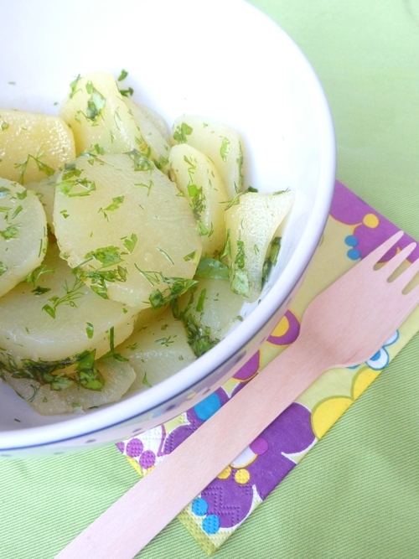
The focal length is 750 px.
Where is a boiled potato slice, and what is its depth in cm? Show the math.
Location: (126, 230)
Edge pixels: (74, 163), (178, 295)
Apparent size = sqrt((178 - 74)**2 + (295 - 163)**2) = 168 px
Actual size ~ 5.1 cm
Depth = focal length * actual size / apparent size = 750 * 5.1 / 168 = 22.8 cm
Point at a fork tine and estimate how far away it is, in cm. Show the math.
Location: (383, 249)
Edge pixels: (366, 262), (403, 231)
Apparent size = sqrt((403 - 366)**2 + (262 - 231)**2) = 48 px
Actual size ~ 1.8 cm
Depth = focal length * actual size / apparent size = 750 * 1.8 / 48 = 28.1 cm
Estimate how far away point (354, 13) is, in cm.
38.3
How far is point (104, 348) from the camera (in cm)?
22.2
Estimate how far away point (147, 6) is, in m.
0.268
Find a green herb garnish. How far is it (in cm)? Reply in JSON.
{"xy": [212, 269], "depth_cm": 23.6}
